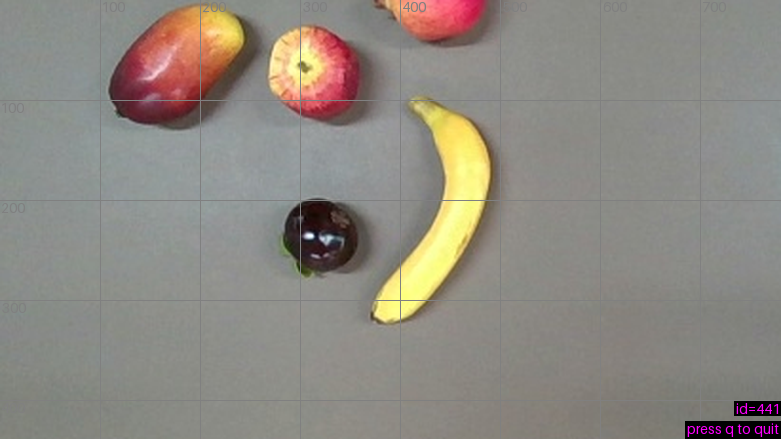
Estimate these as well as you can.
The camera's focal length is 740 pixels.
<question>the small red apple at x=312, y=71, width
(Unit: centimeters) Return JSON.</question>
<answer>{"result_cm": 6.9}</answer>
